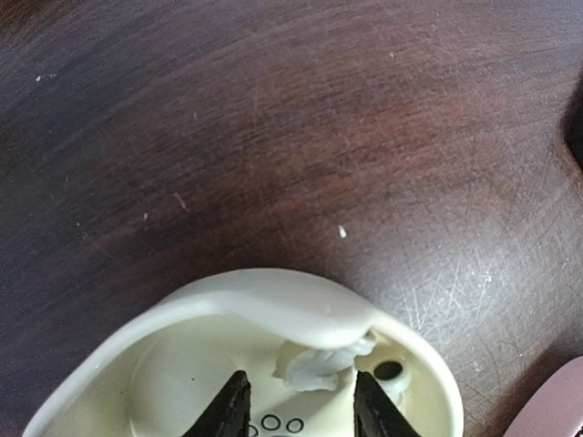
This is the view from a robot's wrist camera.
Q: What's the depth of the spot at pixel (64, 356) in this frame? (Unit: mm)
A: About 97 mm.
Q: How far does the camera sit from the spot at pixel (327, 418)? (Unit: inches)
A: 3.9 in from the camera.
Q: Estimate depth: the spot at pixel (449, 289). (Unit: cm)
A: Estimated at 11.4 cm.
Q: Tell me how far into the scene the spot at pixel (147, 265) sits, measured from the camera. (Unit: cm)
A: The depth is 10.1 cm.
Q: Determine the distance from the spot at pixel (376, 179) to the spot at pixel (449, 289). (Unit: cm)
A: They're about 5.4 cm apart.
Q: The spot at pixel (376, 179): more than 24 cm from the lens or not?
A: No.
